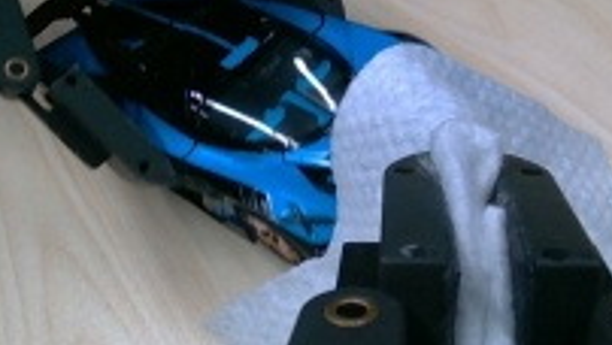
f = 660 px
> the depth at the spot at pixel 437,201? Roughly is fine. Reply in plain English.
The spot at pixel 437,201 lies at roughly 9 cm from the camera.
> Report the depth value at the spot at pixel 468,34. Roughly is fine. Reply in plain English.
Seen from the camera, the spot at pixel 468,34 lies at a depth of 23 cm.
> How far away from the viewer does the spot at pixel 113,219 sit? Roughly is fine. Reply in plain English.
From the lens, the spot at pixel 113,219 is about 22 cm away.
